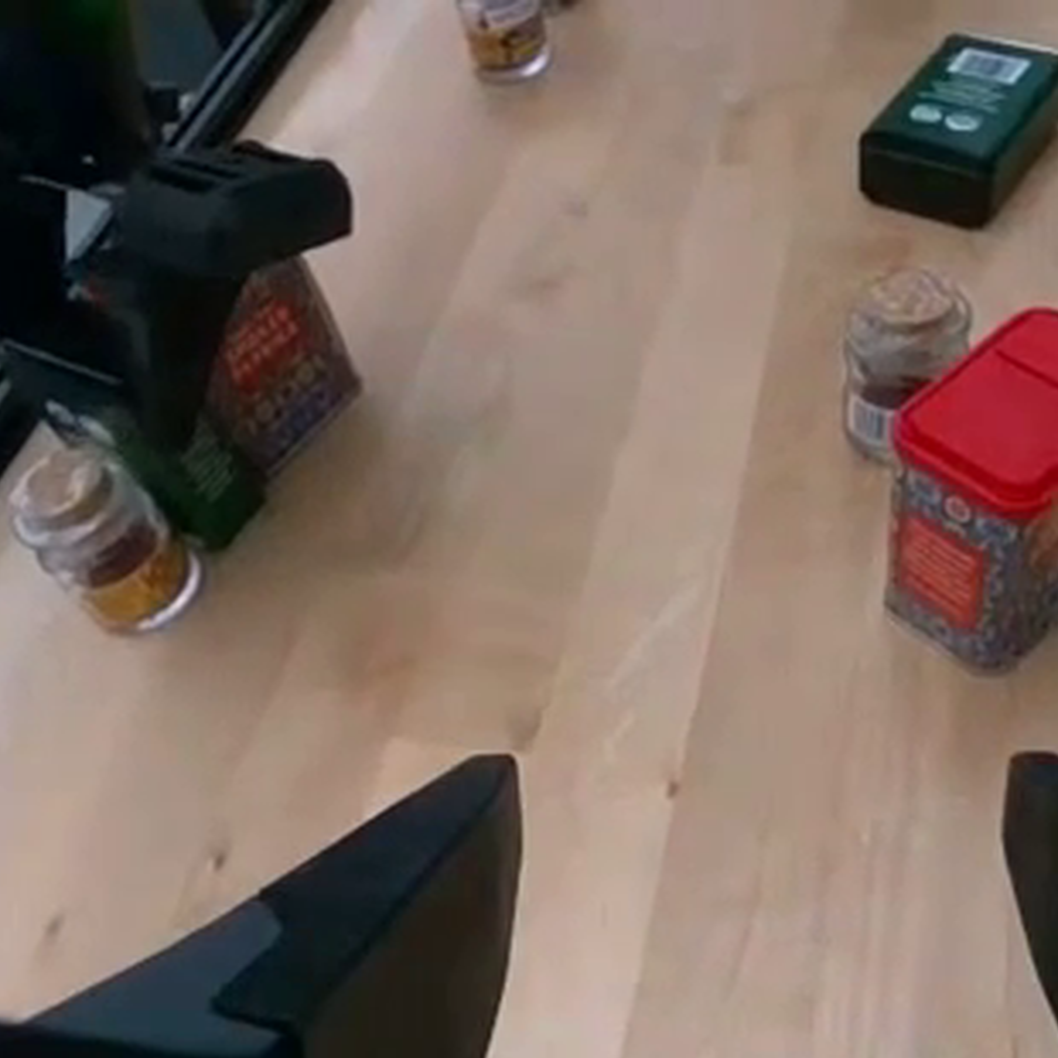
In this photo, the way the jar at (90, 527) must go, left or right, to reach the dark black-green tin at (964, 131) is right.
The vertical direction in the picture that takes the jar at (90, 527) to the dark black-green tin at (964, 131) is up.
